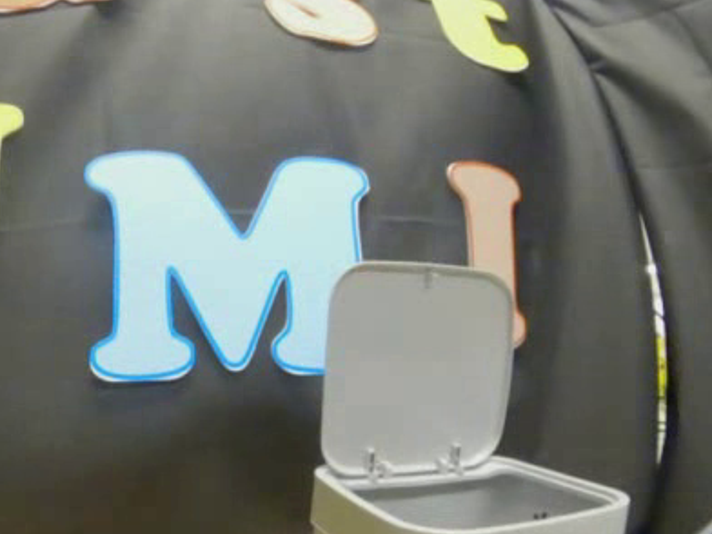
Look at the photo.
Depth estimate for the point at (451, 500), please.

approx. 20.6 inches

What's the camera's distance to the point at (22, 153)?

approx. 25.6 inches

Estimate how far from the lens the point at (46, 424) is.

approx. 23.5 inches

depth of the point at (8, 500)

approx. 21.8 inches

How far does the camera sit from the point at (487, 424)?

approx. 22.7 inches

Please tell me the depth of the point at (51, 378) as seen from the camera.

approx. 24.1 inches

Give the depth of the point at (182, 98) relative to the camera.

approx. 30.4 inches

